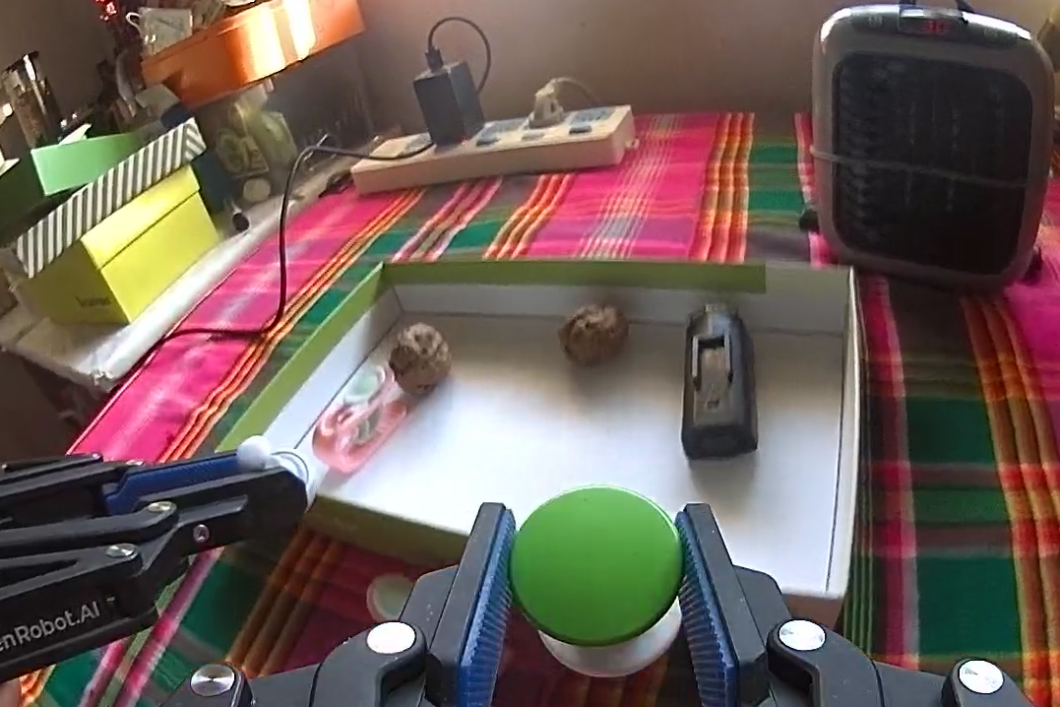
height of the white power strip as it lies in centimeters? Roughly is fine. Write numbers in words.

three centimetres

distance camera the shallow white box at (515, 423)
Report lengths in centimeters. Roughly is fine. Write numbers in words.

twenty-five centimetres

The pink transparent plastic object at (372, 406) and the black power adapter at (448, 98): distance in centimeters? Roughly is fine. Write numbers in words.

thirty-two centimetres

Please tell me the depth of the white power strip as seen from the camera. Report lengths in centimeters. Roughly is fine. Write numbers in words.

forty-three centimetres

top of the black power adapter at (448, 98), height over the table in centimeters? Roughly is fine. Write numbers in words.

nine centimetres

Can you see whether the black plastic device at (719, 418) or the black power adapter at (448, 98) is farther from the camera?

the black power adapter

